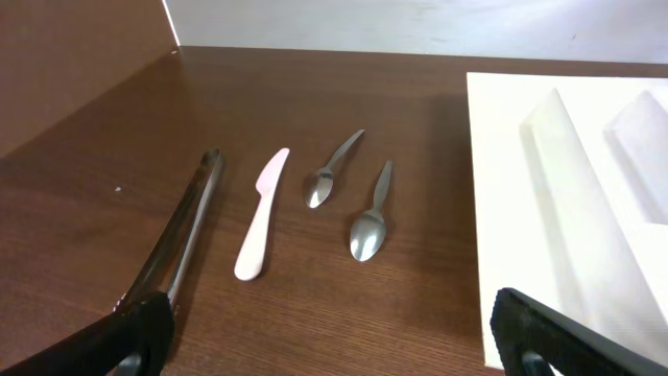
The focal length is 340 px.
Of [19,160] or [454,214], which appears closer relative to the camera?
[454,214]

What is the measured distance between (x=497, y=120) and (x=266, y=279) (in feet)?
1.020

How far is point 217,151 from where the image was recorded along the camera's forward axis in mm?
373

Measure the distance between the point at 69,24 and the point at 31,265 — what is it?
1.220ft

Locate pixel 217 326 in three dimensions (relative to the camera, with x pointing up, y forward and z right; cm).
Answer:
(-9.7, 23.8, -8.3)

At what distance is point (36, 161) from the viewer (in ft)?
1.354

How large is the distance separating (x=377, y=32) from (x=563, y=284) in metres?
0.469

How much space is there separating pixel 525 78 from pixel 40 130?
0.621 metres

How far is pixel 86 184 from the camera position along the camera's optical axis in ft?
1.216

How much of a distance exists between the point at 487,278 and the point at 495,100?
26.3 cm

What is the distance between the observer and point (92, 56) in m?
0.515

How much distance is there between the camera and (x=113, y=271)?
28.1 centimetres

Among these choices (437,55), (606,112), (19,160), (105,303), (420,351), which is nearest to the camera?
(420,351)

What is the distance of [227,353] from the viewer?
0.224 m

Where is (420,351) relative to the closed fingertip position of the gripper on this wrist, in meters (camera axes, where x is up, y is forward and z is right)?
(-0.070, 0.121, 0.055)

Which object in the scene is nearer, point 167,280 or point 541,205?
point 167,280

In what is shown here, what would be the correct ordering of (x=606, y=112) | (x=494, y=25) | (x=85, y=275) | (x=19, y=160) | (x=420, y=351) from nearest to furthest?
(x=420, y=351), (x=85, y=275), (x=606, y=112), (x=19, y=160), (x=494, y=25)

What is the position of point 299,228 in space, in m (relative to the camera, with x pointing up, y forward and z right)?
(-0.035, 0.301, -0.032)

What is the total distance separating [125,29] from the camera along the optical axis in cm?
56.6

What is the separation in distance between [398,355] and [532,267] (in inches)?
4.91

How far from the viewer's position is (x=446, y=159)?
357 mm

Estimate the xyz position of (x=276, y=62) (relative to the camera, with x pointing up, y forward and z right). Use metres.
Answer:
(0.219, 0.584, -0.102)

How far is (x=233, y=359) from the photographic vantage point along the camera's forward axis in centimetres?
22.1

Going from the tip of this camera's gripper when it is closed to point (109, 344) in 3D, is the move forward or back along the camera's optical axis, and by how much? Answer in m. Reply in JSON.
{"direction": "back", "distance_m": 0.026}

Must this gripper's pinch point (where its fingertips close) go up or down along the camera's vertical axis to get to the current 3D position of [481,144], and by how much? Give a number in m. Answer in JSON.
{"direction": "up", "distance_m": 0.072}

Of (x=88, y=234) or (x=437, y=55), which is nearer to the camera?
(x=88, y=234)

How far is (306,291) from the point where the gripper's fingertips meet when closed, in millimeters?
166
